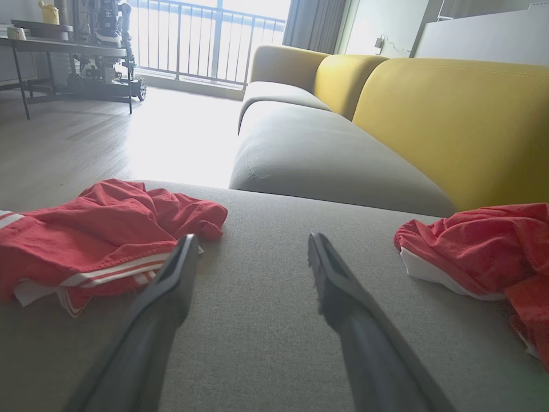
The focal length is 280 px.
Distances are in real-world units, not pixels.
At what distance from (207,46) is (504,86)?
11.933ft

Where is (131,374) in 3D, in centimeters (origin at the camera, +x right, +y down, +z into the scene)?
(-3.1, 3.6, 5.5)

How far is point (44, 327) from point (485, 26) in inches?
67.78

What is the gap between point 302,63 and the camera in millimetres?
2679

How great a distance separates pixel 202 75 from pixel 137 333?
4.167 m

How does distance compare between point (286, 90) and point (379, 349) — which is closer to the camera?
point (379, 349)

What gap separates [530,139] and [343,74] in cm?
142.1

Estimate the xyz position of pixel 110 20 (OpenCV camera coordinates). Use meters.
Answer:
(-1.377, -1.567, 2.256)

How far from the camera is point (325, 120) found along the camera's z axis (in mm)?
1272

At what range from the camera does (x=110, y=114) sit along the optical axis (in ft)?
6.788

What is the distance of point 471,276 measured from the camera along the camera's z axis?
0.974 feet

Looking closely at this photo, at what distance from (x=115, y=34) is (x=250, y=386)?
297.0cm

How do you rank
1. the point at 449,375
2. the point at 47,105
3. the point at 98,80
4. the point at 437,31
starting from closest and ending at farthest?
the point at 449,375
the point at 437,31
the point at 47,105
the point at 98,80

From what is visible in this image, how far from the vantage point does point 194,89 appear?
3.595 meters

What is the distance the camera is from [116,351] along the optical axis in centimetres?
5.8

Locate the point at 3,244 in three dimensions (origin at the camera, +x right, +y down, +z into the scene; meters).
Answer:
(-0.192, 0.027, 0.176)

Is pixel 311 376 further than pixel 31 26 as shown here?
No

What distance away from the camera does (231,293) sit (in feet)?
0.835

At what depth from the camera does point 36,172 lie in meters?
1.108

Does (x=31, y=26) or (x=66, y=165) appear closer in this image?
(x=66, y=165)

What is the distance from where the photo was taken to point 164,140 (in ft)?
5.881

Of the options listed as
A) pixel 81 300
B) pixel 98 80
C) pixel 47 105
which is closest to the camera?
pixel 81 300

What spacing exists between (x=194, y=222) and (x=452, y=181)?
0.777m
